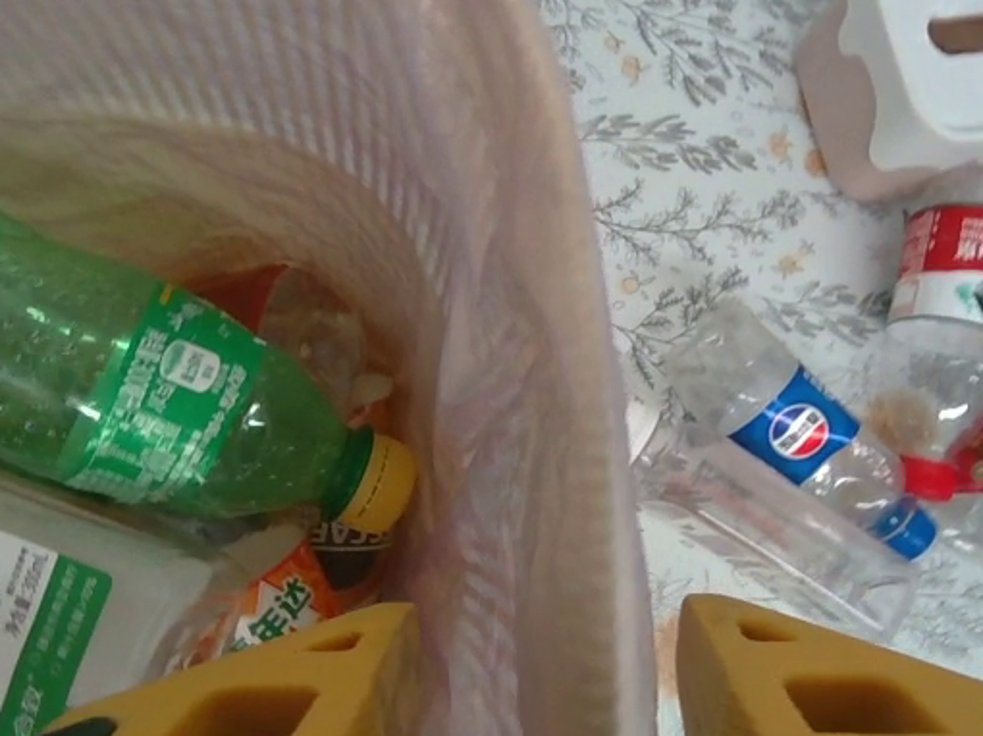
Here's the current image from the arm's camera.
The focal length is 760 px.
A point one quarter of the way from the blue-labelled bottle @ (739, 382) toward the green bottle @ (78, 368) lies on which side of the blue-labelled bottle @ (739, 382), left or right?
Left.
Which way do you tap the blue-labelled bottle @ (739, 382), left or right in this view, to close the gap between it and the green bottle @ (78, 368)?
Left.
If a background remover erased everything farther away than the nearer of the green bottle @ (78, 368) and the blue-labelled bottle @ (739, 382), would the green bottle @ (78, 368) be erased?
No.
